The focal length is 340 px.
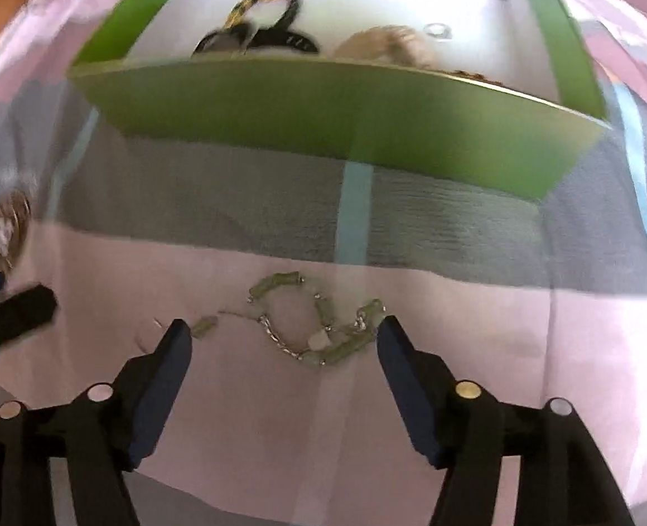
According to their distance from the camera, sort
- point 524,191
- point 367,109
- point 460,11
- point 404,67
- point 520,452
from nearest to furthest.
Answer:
point 520,452 < point 404,67 < point 367,109 < point 524,191 < point 460,11

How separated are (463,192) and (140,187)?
18.6cm

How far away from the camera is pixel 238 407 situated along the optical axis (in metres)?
0.149

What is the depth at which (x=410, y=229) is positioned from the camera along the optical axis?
0.163 meters

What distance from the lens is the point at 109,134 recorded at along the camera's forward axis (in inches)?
7.97

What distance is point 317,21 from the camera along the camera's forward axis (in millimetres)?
209

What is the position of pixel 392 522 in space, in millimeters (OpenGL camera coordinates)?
(36, -123, -127)

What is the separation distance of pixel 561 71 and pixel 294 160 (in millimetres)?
160

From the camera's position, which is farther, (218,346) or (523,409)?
(218,346)

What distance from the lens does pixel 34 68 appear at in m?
0.247

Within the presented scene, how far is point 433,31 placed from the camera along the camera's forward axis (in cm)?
19.6

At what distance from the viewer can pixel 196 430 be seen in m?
0.147

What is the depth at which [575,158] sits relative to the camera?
0.380 feet

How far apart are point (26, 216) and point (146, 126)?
132 millimetres

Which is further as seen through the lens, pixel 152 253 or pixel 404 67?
pixel 152 253

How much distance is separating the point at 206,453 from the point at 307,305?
9.0cm

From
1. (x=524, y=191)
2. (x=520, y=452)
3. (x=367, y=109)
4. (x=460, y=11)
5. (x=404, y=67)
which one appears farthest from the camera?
(x=460, y=11)

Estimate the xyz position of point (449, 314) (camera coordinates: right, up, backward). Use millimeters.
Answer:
(58, -24, -151)

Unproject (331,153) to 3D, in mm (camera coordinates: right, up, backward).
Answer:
(5, 57, -173)

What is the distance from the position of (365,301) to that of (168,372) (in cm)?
9.4

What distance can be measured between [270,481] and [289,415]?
0.036 metres

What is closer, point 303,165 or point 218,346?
point 218,346

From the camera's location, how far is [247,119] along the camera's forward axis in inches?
6.16
